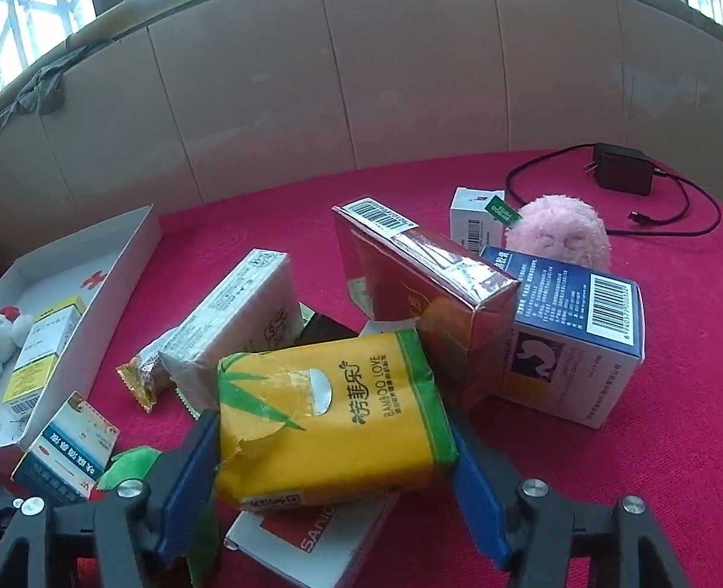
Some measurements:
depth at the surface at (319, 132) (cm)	40.3
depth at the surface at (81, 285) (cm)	32.4
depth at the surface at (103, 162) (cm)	37.9
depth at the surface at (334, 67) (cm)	35.7
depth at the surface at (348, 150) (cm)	41.9
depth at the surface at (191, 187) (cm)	42.3
